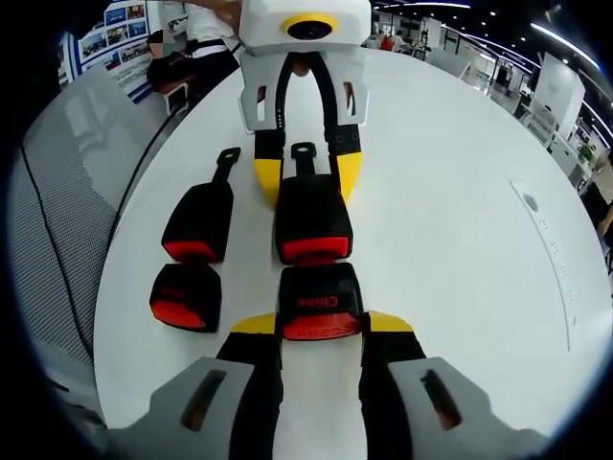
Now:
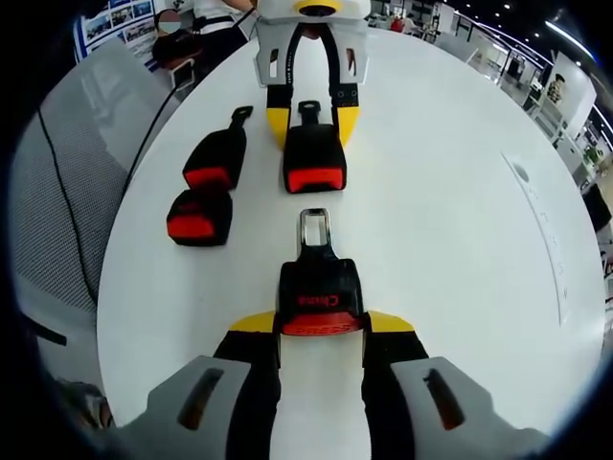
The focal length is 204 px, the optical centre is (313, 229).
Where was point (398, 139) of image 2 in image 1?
[405, 186]
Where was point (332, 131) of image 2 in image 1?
[332, 187]
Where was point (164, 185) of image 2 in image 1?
[147, 244]
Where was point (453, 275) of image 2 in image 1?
[464, 344]
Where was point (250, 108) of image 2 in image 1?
[237, 151]
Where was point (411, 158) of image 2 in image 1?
[420, 210]
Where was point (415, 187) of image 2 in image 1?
[426, 248]
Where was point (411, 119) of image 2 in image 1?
[416, 157]
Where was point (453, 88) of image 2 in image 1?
[453, 112]
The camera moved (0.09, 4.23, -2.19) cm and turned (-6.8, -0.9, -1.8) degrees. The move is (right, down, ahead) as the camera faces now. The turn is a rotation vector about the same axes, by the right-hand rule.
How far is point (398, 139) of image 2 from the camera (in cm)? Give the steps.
Same point in image 1: (405, 186)
Lens distortion: too large to triangulate
Depth ≈ 21.3 cm
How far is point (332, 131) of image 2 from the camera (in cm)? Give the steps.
Same point in image 1: (332, 187)
Lens distortion: too large to triangulate
Depth ≈ 17.3 cm
